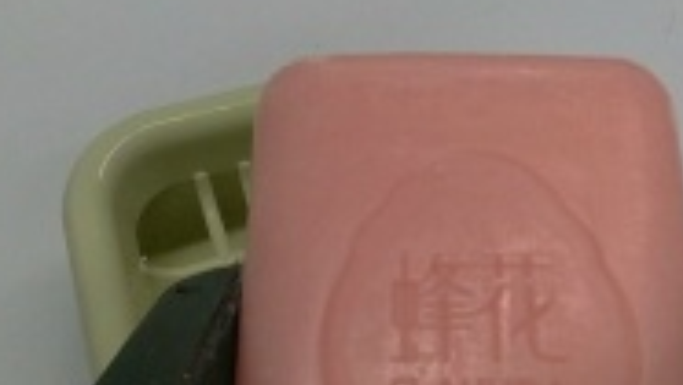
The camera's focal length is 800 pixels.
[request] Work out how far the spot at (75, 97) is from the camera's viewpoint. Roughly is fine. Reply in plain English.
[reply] The z-distance from the camera to the spot at (75, 97) is 19 cm.
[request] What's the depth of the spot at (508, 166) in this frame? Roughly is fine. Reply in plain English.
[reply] The spot at (508, 166) lies at roughly 8 cm from the camera.
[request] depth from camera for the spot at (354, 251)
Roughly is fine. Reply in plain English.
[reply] Looking through the camera, the spot at (354, 251) is about 8 cm away.
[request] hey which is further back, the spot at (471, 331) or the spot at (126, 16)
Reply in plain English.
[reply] Comparing how far the spot at (471, 331) and the spot at (126, 16) are from the camera, the farther is the spot at (126, 16).
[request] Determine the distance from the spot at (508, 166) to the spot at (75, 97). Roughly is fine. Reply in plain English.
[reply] A straight line from the spot at (508, 166) to the spot at (75, 97) would be 14 cm long.
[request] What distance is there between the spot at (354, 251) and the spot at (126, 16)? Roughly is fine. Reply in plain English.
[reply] Going straight from the spot at (354, 251) to the spot at (126, 16) covers 15 cm.
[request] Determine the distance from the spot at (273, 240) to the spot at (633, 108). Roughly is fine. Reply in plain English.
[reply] The spot at (633, 108) lies at a distance from the spot at (273, 240) of about 4 cm.
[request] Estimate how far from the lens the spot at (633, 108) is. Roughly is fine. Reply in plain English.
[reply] The estimated depth of the spot at (633, 108) from the camera is 8 cm.
